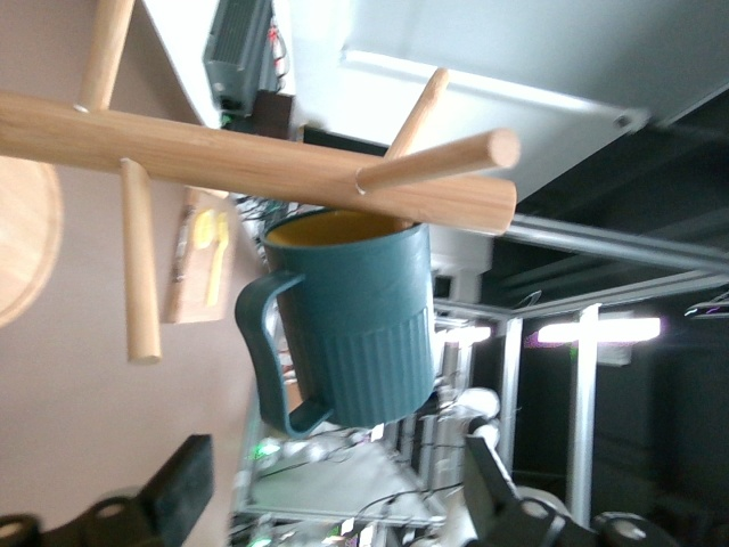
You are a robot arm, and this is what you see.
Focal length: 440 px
Depth estimate for the bamboo rack at (229, 155), please. Report lengths in millimetres. about 170 mm
Depth estimate for the dark teal cup at (353, 318), please. Report lengths in millimetres. about 177 mm
Depth estimate for the spot at pixel (117, 271), please. Report lengths in millimetres. about 468 mm
Depth estimate for the spot at pixel (211, 261), please. Report lengths in millimetres. about 800 mm
Depth estimate for the spot at pixel (236, 235), please. Report lengths in millimetres. about 1068 mm
Depth estimate for the spot at pixel (583, 452), please. Report lengths in millimetres. about 1454 mm
How far is the spot at pixel (85, 500) from where the picture was taken in millimetres? about 472 mm
If you measured from the camera, would the spot at pixel (41, 494) or the spot at pixel (148, 207) be closer? the spot at pixel (148, 207)
